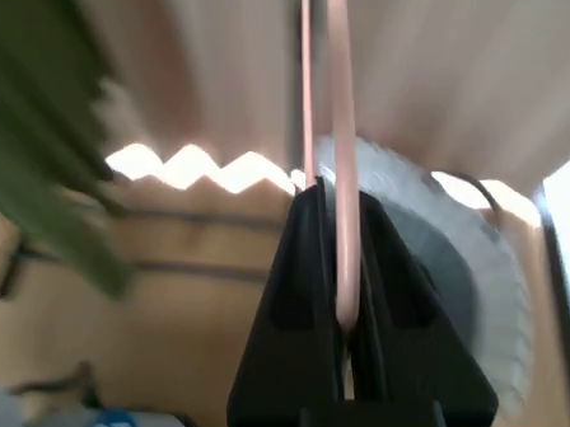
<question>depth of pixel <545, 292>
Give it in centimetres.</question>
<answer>Roughly 107.6 cm</answer>
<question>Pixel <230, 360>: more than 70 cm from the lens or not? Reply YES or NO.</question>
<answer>YES</answer>
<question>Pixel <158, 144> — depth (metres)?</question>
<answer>Roughly 1.098 m</answer>
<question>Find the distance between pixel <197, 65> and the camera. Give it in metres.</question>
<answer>Roughly 0.822 m</answer>
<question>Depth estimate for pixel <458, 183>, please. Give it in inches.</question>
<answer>Roughly 47.7 in</answer>
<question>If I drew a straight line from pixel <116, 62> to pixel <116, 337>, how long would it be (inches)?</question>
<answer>Roughly 24.6 in</answer>
